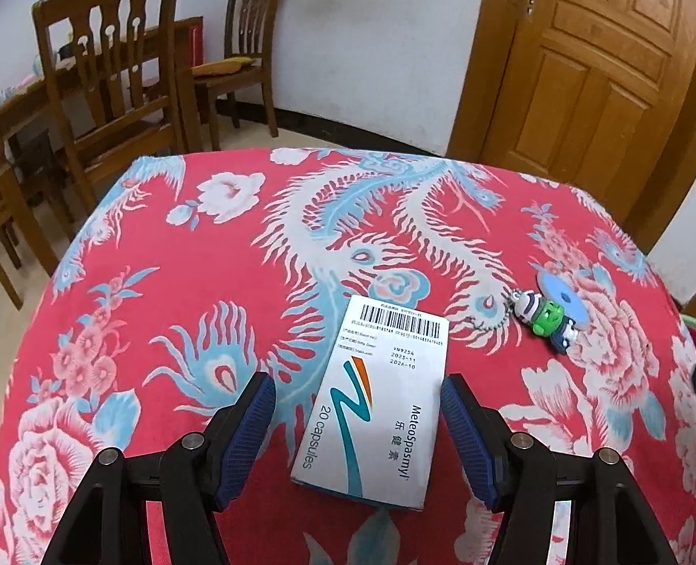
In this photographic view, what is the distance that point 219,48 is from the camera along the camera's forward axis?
4.512 feet

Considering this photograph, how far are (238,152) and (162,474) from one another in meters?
0.295

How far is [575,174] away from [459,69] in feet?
2.276

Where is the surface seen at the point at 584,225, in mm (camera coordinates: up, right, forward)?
(63, 246, 258)

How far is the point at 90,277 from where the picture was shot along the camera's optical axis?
17.0 cm

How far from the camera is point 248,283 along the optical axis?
17.6cm

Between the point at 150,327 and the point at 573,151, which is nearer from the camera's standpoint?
the point at 150,327

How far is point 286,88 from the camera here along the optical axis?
144.9cm

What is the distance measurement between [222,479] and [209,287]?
129 millimetres

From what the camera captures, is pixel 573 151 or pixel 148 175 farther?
pixel 573 151

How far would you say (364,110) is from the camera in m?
1.323

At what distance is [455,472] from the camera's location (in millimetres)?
113

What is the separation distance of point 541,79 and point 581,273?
51.29 inches

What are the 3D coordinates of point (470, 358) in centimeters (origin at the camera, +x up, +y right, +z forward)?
(-3.9, 6.4, 15.3)

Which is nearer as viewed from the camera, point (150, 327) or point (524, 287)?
point (150, 327)

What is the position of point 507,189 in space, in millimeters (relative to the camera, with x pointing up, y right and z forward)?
(96, 160, 279)

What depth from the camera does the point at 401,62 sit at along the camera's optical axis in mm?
1066

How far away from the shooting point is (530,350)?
0.513 feet

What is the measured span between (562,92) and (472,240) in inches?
52.16

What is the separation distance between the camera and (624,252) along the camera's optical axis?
0.237 m

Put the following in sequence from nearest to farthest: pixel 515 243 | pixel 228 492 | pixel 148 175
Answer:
pixel 228 492
pixel 515 243
pixel 148 175

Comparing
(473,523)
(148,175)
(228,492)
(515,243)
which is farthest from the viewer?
(148,175)

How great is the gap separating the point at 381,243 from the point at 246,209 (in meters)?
0.103
